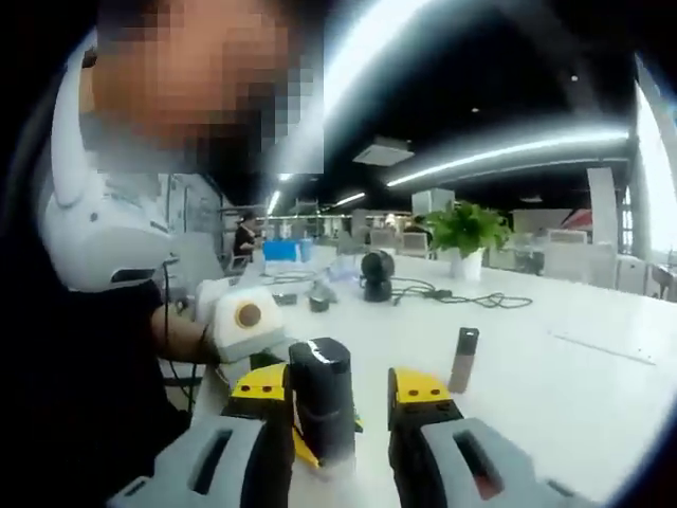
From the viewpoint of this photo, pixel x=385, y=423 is 18cm away.
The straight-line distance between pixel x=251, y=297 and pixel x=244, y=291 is 1cm.
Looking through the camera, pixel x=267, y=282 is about 91cm away.
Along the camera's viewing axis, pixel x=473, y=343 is 21cm out.
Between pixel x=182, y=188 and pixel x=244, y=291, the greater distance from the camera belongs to pixel x=182, y=188.
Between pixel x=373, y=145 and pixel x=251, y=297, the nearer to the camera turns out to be pixel x=251, y=297.
